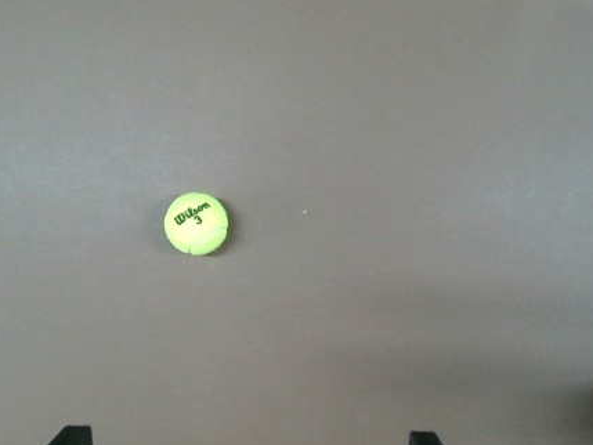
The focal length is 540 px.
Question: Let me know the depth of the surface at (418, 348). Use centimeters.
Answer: 63.0 centimeters from the camera.

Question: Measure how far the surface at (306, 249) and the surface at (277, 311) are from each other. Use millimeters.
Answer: About 80 millimeters, straight-line.

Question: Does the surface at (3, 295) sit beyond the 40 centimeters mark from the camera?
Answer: Yes

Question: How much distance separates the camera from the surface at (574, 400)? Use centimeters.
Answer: 63.5 centimeters or so.

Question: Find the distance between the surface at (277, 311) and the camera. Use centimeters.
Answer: Maybe 62.4 centimeters.

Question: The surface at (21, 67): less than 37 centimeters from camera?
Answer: No

